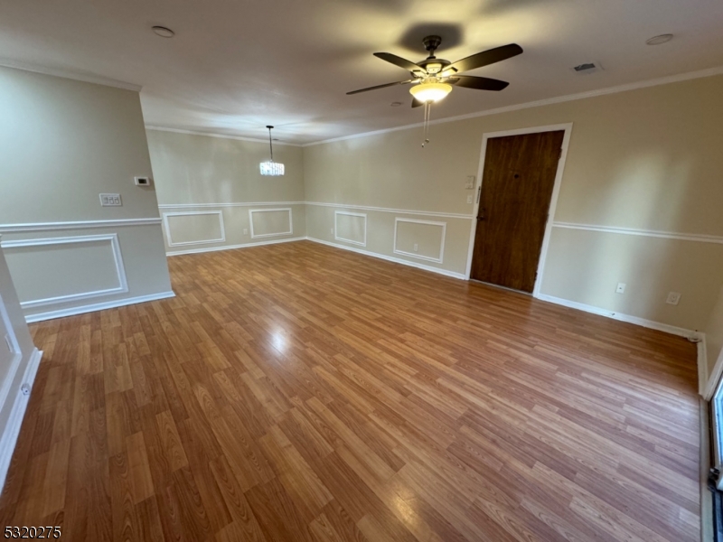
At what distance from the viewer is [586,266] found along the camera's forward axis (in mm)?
3158

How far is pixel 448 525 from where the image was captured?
1158mm

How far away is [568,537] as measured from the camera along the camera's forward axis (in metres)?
1.12

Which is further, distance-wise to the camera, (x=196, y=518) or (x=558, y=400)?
(x=558, y=400)

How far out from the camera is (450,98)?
311 centimetres

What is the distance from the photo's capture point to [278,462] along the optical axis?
141 centimetres

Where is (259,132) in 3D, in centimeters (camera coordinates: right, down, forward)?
(-191, -261, 527)

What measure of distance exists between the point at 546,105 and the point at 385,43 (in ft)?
7.46

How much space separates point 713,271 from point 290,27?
3.96 meters

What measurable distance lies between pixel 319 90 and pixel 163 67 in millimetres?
1374

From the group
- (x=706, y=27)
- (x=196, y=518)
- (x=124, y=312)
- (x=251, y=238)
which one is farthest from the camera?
(x=251, y=238)

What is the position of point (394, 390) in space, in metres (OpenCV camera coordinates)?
(0.23, 0.82, 1.93)

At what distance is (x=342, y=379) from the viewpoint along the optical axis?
202 cm

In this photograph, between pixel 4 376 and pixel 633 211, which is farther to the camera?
pixel 633 211

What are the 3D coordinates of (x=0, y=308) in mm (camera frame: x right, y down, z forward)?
(-2194, 228, 1700)

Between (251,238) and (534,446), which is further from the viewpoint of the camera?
(251,238)

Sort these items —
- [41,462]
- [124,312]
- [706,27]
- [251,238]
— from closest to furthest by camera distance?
1. [41,462]
2. [706,27]
3. [124,312]
4. [251,238]

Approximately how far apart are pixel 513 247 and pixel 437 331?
1.85 m

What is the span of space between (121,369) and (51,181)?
2019mm

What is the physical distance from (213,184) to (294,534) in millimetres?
5977

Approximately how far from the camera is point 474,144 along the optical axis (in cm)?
383

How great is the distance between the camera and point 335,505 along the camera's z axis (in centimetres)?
122

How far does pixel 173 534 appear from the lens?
3.61ft
